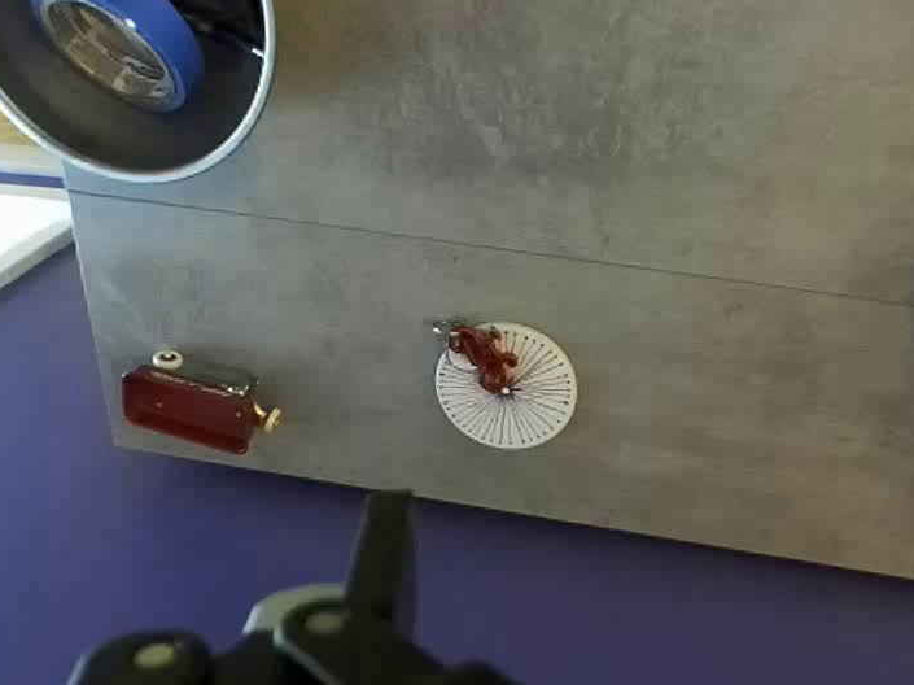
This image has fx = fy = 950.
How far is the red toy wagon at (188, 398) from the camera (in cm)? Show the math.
Actual size: about 10.9 cm
Endpoints: (121, 378), (274, 424)
Size in pixels = sqrt((274 - 121)^2 + (424 - 378)^2) = 160 px
Distance from the camera = focal length * actual size / size in pixels = 950 * 10.9 / 160 = 64.7 cm
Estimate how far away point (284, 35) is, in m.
0.585
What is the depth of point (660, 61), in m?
0.556
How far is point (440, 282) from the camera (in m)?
0.659
